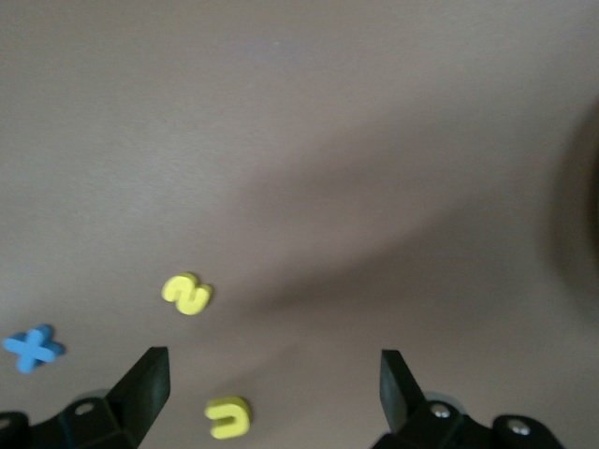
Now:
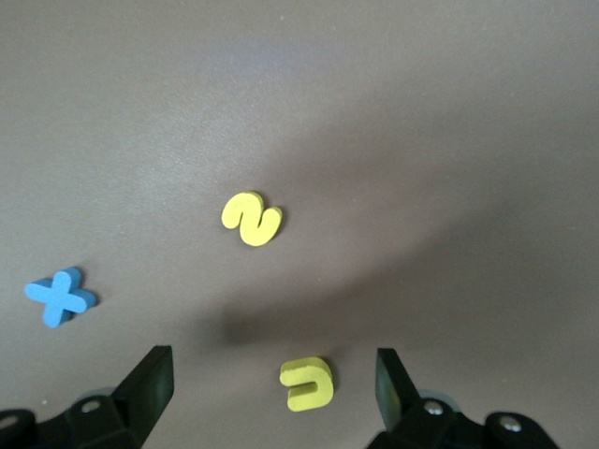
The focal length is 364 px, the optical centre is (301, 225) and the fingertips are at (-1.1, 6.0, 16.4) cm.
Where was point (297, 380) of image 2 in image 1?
[219, 414]
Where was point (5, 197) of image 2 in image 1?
out of view
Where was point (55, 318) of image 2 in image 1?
[28, 366]
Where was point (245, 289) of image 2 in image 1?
[181, 345]
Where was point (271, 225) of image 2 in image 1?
[201, 300]
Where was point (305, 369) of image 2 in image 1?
[225, 406]
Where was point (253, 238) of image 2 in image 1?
[187, 308]
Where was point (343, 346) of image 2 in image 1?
[260, 386]
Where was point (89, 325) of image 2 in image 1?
[56, 371]
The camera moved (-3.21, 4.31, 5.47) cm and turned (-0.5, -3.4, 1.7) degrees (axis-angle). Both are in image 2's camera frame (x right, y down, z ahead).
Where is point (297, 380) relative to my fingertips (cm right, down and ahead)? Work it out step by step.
In image 1: (219, 414)
Lens distortion: small
Corrected for the turn = (219, 414) rotated by (0.5, 3.4, -1.7) degrees = (247, 410)
Shift in x = 247 - 297 = -50 px
Pixels from centre = 247 - 301 = -54 px
Depth = (focal length * move right - pixels from centre * move ahead) / shift = (364 * (-3.21) - (-54) * 5.47) / (-50) = (-1168.44 - (-295.38)) / (-50) = -873.06 / (-50) = 17.5 cm
Right of the camera = (x - centre x) * depth / focal length = (297 - 301) * 17.5 / 364 = -0.2 cm
Down from the camera = (y - centre y) * depth / focal length = (380 - 225) * 17.5 / 364 = 7.5 cm
Offset = (right, down, depth) - fingertips = (-0.2, 7.5, 17.5) - (-1.1, 6.0, 16.4) = (0.9, 1.5, 1.1) cm
Is that point where the fingertips would close? maybe
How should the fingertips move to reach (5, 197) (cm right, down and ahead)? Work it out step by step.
In image 1: out of view, so can't triangulate
Depth ~ 17.0 cm
Right of the camera ~ -14.1 cm
Down from the camera ~ -1.3 cm
Offset = (right, down, depth) - fingertips = (-14.1, -1.3, 17.0) - (-1.1, 6.0, 16.4) = (-13.0, -7.3, 0.6) cm
Is that point where the fingertips would close? no
